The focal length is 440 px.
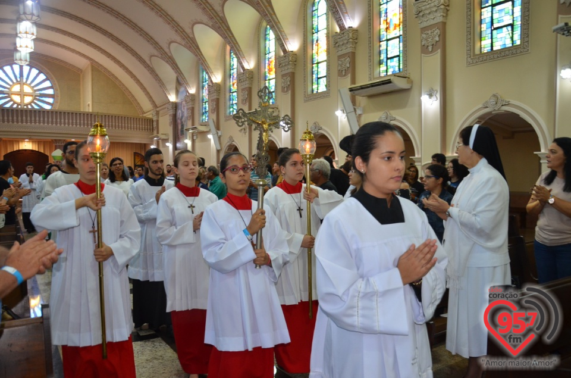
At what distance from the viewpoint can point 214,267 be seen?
3008mm

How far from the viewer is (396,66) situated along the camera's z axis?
12.0 metres

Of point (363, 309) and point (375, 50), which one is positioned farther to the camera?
point (375, 50)

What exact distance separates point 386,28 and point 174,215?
10069 millimetres

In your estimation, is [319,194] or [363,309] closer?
[363,309]

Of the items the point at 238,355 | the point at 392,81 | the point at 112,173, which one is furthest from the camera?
the point at 392,81

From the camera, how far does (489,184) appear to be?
10.4 feet

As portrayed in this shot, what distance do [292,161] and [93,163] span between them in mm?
1745

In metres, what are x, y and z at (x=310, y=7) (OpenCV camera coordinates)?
(0.81, -5.98, 14.65)

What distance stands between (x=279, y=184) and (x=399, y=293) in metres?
2.54

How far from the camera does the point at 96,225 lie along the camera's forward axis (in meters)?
3.35

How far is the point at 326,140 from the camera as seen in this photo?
60.2 feet

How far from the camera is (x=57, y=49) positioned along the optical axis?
24562 millimetres

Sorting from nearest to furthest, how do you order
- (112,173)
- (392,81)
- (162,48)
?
(112,173), (392,81), (162,48)

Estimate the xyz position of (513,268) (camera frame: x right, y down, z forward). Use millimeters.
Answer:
(2299, 803, 4480)

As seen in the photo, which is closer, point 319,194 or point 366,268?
point 366,268

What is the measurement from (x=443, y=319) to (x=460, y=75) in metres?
7.49

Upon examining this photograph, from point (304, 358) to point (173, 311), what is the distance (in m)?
1.22

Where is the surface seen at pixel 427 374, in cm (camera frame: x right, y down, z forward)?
(68, 88, 211)

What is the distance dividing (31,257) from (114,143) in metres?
25.6

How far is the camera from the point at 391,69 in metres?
12.1

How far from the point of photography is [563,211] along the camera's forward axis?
3.96 meters

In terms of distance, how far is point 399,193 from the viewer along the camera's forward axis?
4.77 m
